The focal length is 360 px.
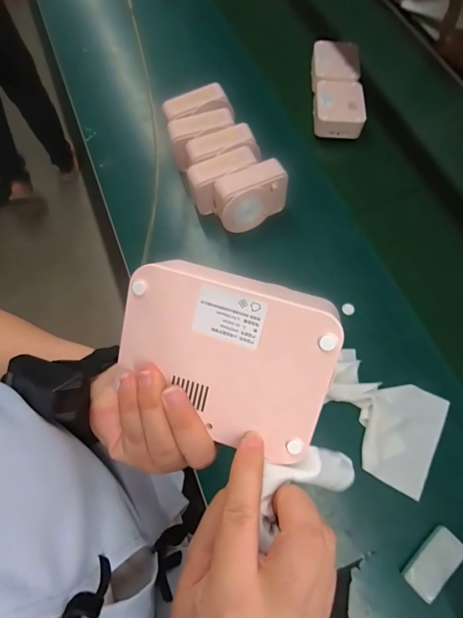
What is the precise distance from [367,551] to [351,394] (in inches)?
8.42

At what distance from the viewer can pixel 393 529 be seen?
517 millimetres

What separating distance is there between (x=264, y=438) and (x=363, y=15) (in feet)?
3.720

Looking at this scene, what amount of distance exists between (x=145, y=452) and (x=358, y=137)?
0.761 meters

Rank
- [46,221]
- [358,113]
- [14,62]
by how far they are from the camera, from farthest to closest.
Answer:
[46,221] > [14,62] > [358,113]

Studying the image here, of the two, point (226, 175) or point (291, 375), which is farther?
point (226, 175)

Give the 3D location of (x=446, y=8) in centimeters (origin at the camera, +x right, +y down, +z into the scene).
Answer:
(47.3, -66.3, 80.0)

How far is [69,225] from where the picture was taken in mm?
1608

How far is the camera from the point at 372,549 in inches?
20.08

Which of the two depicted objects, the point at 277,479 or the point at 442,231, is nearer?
the point at 277,479

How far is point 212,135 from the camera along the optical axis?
664 mm

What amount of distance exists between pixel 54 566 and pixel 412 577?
491mm

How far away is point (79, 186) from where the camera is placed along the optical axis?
1.599 meters

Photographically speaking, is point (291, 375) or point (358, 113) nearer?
point (291, 375)

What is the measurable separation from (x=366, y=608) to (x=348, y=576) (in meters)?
0.038

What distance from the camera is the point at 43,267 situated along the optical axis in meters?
1.606

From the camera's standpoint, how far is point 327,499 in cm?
53.6

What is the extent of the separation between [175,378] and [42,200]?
155.4cm

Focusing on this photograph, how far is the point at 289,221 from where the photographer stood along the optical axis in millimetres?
785

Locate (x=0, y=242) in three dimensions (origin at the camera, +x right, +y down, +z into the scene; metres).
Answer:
(-0.996, -0.284, 1.562)

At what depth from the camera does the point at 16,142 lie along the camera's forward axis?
56.01 inches

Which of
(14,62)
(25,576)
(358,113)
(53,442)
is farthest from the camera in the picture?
(14,62)

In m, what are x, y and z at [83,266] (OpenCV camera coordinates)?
(-0.660, -0.191, 1.621)
